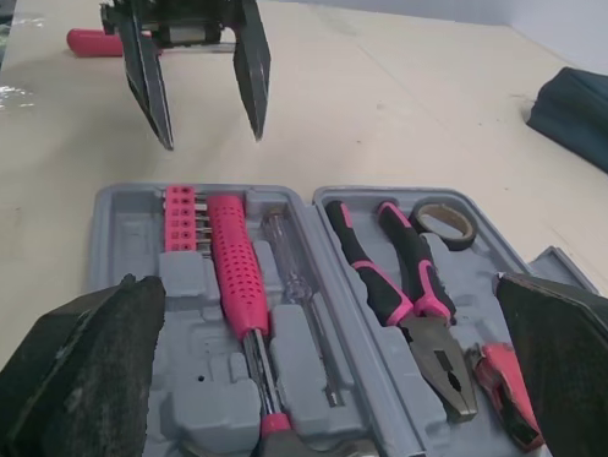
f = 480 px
Question: Find the distance between pixel 556,315 and the camera. Answer in a sentence.
Answer: The distance between the camera and pixel 556,315 comes out to 7.8 centimetres.

Question: How much distance separates the camera from pixel 108,186? Tell me briefly.
Answer: In camera coordinates, pixel 108,186 has a depth of 27.4 centimetres.

Question: How far from the camera would you say pixel 102,364 is? Tell me briefly.
Answer: The range from the camera to pixel 102,364 is 6.8 centimetres.

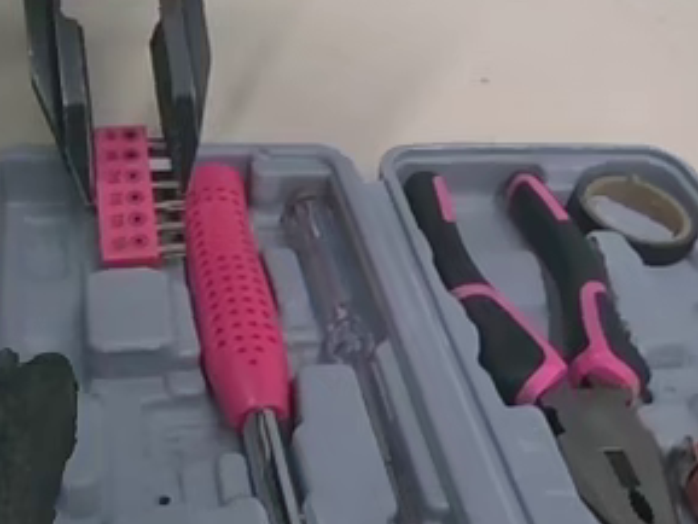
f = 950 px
Question: Find the distance between pixel 460,129 and the camera. Answer in a sentence.
Answer: The distance between the camera and pixel 460,129 comes out to 37.6 centimetres.

Question: How much distance separates the camera from pixel 199,25? Tell me briefly.
Answer: In camera coordinates, pixel 199,25 has a depth of 27.9 centimetres.

Question: How far from the camera would you say pixel 307,114 is? Tell me briefly.
Answer: The range from the camera to pixel 307,114 is 36.5 centimetres.

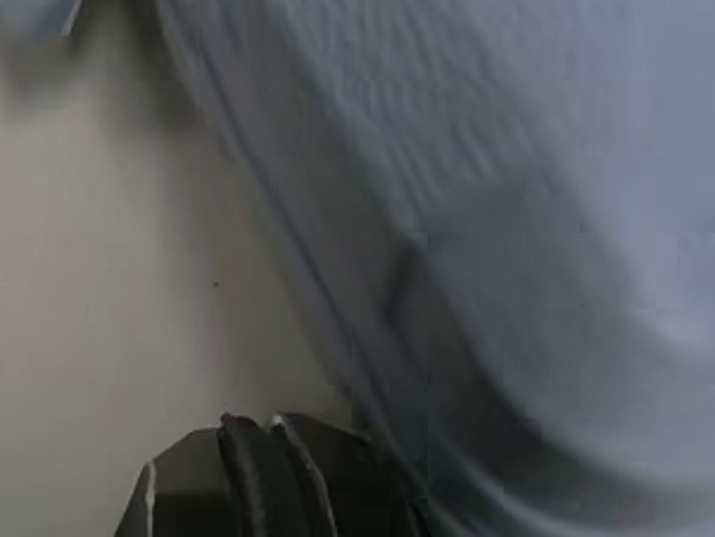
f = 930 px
Question: Find the distance between pixel 255,260 and the camera. Answer in a sentence.
Answer: The distance between the camera and pixel 255,260 comes out to 9.9 centimetres.

Question: How much distance separates the camera from pixel 426,388? Tell me briefly.
Answer: In camera coordinates, pixel 426,388 has a depth of 7.2 centimetres.

Question: How far from the camera would you say pixel 172,174 is? Tell me briefly.
Answer: The range from the camera to pixel 172,174 is 10.6 centimetres.

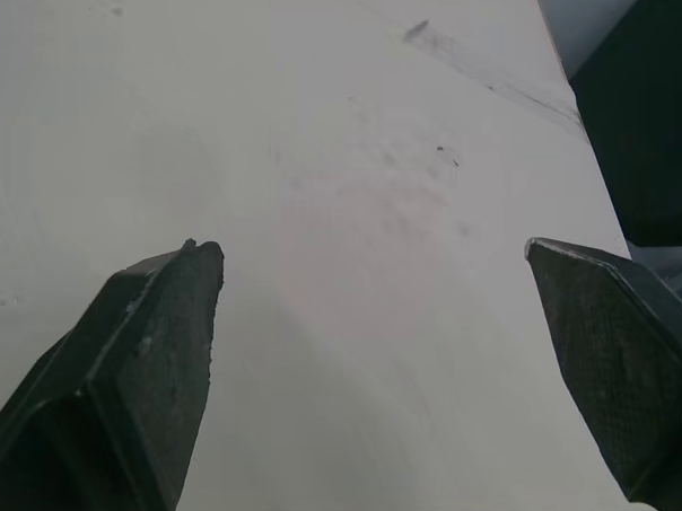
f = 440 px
Question: Find the distance between pixel 385,386 and the camera. Answer in a sentence.
Answer: The distance between the camera and pixel 385,386 comes out to 14.1 centimetres.

Question: How much distance separates the camera from pixel 418,166? Tell me briefly.
Answer: In camera coordinates, pixel 418,166 has a depth of 24.5 centimetres.

Question: How far from the camera would you say pixel 119,454 is? Tell me briefly.
Answer: The range from the camera to pixel 119,454 is 5.7 centimetres.

